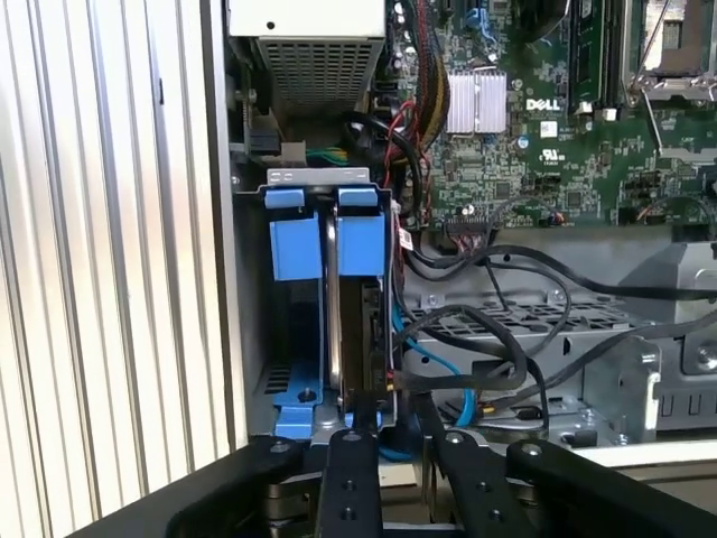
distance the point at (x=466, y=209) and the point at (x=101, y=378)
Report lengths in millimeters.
That's roughly 306 mm.
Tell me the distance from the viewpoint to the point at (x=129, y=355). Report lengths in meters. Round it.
0.34 m, roughly.
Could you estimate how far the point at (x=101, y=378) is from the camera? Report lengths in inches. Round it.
13 in.
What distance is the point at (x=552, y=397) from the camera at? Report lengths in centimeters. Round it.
Its depth is about 28 cm.
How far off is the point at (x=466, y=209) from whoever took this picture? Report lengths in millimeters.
That's 327 mm.
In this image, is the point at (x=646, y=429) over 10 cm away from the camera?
Yes
